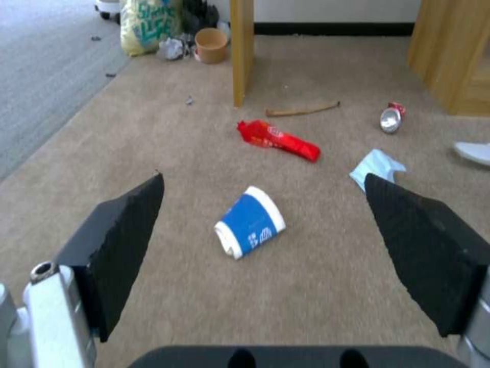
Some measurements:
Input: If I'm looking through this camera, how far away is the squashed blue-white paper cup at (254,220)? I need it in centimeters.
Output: Approximately 49.0 centimeters.
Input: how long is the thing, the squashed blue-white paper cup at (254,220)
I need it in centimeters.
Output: Approximately 12.3 centimeters.
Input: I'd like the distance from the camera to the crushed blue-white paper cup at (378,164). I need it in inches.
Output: Approximately 22.0 inches.
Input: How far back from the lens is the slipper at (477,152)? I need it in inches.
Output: Approximately 23.4 inches.
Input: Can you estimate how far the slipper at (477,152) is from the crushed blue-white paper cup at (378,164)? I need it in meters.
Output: Approximately 0.267 meters.
